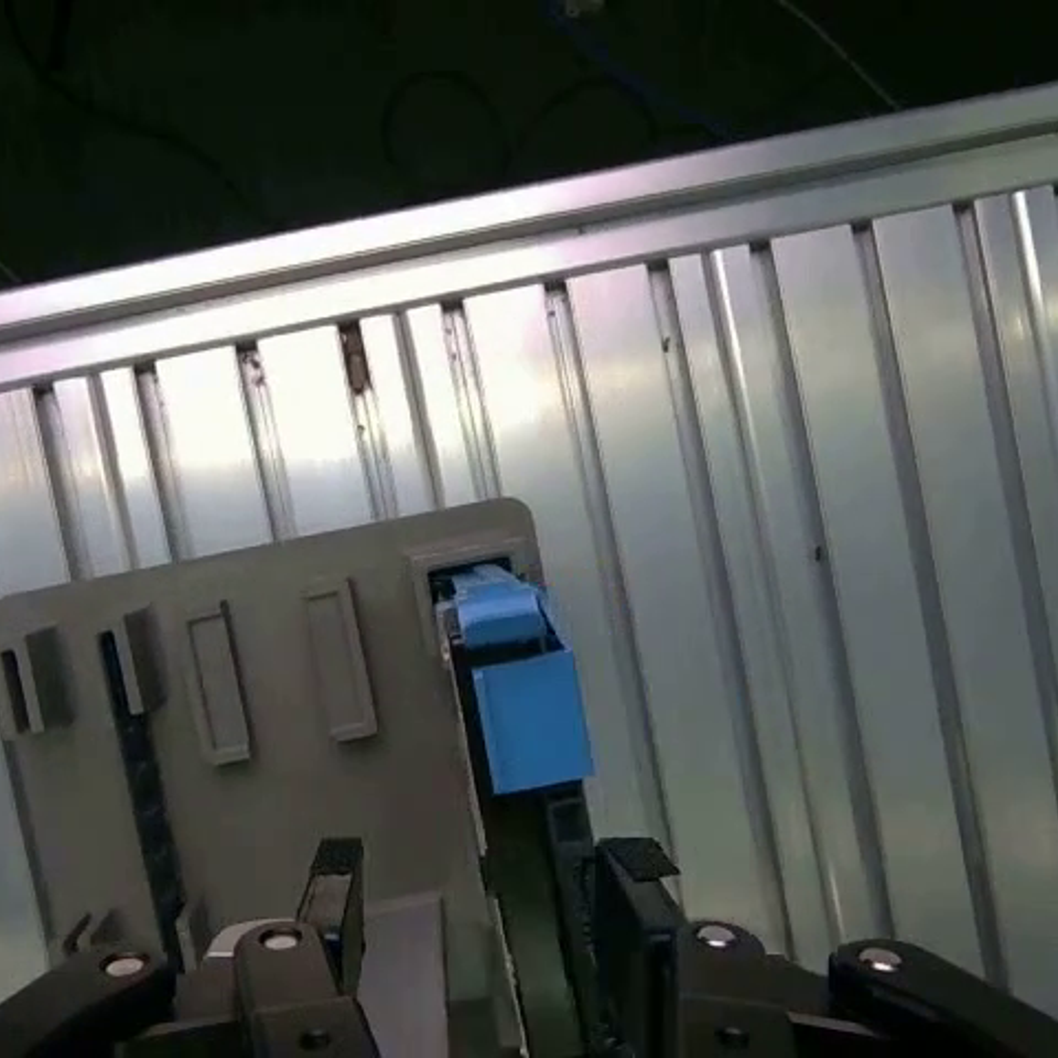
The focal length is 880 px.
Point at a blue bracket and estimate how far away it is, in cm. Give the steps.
Position in the image: (516, 651)
Opposite edges: (475, 684), (574, 662)
Size in pixels = √((574 − 475)² + (684 − 662)²) = 101 px
Actual size ≈ 2.0 cm
Depth = focal length × actual size / size in pixels = 880 × 2.0 / 101 = 17.4 cm
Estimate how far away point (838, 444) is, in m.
0.334
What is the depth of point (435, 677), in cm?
32.6
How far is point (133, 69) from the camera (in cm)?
115.7
